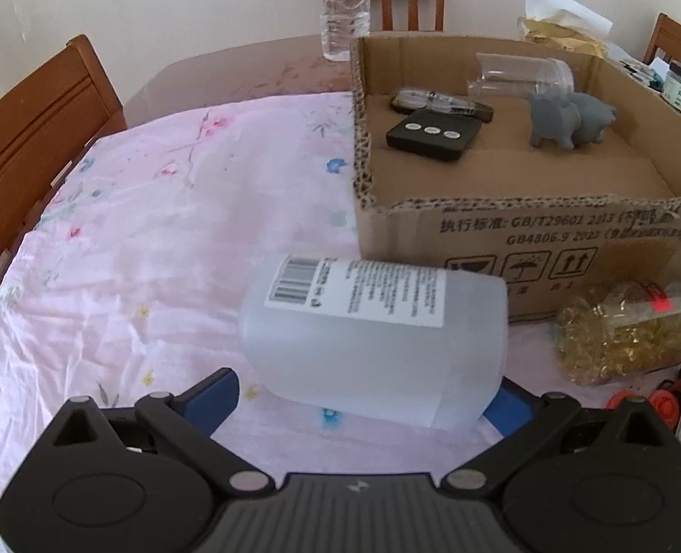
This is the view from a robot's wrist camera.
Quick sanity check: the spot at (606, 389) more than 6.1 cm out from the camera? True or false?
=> true
